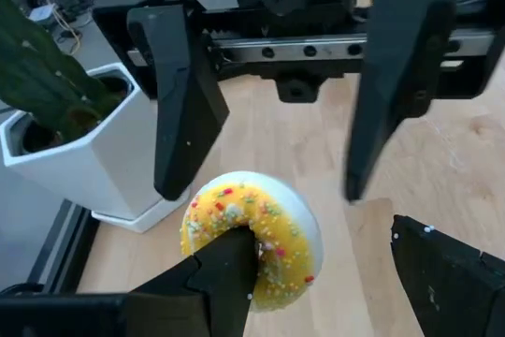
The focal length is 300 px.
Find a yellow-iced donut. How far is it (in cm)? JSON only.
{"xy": [245, 199], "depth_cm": 9.7}
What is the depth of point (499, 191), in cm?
28.5
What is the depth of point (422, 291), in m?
0.08
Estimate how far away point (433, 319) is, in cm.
7.9
